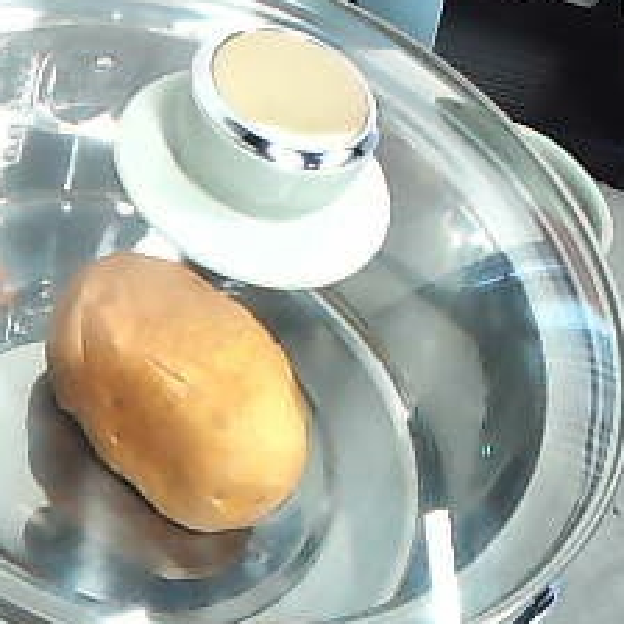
what length is the brown-orange potato
(Unit: cm) Format: JSON
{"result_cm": 9.1}
So how far away from us is the brown-orange potato in this picture, in cm? Format: JSON
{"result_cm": 35.8}
The brown-orange potato: how wide, in cm? Format: JSON
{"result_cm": 6.3}
